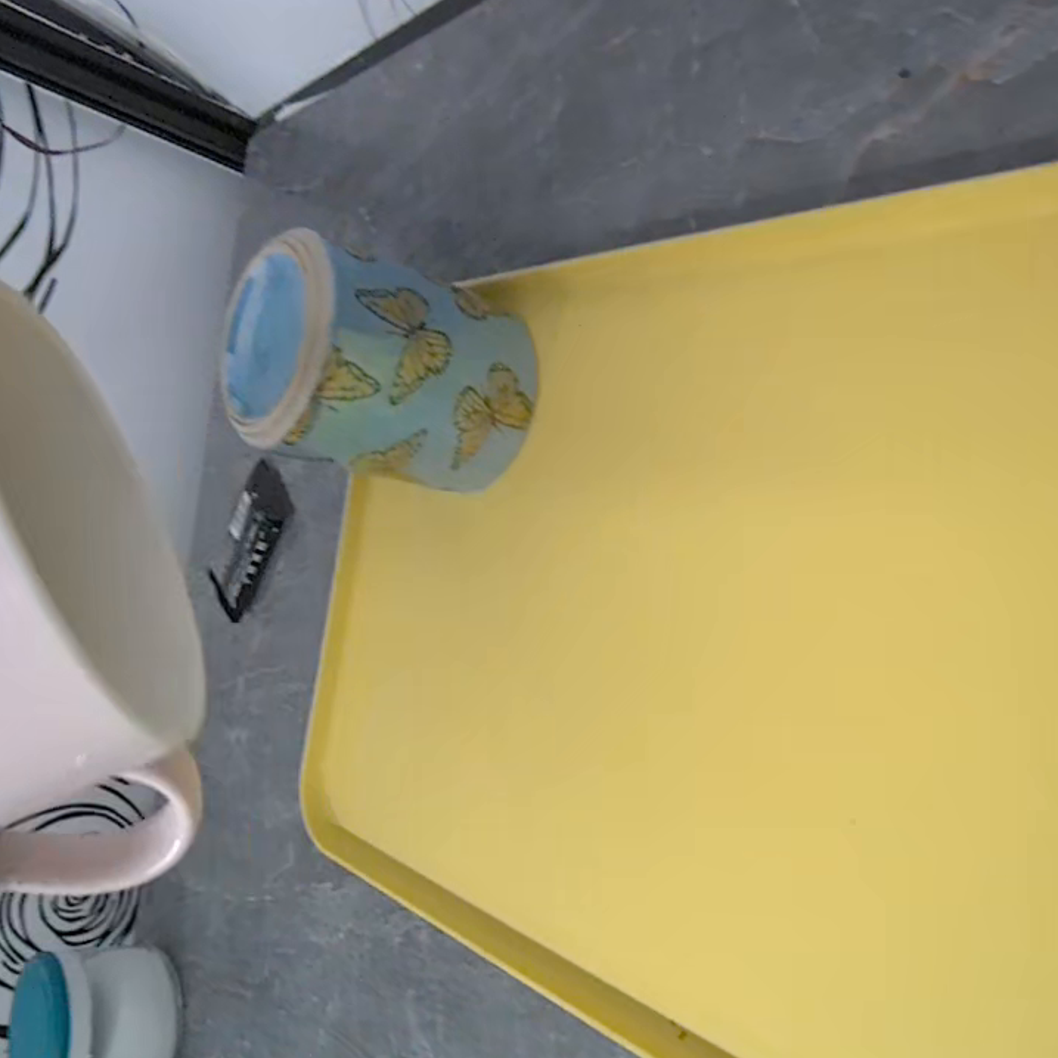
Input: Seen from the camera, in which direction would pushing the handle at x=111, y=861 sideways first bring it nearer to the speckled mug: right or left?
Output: right
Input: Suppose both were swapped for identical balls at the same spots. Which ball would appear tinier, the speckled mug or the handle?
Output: the speckled mug
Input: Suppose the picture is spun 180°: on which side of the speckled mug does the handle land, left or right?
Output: right
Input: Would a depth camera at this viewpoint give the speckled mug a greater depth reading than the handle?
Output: yes
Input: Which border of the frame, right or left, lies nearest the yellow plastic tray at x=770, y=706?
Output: right
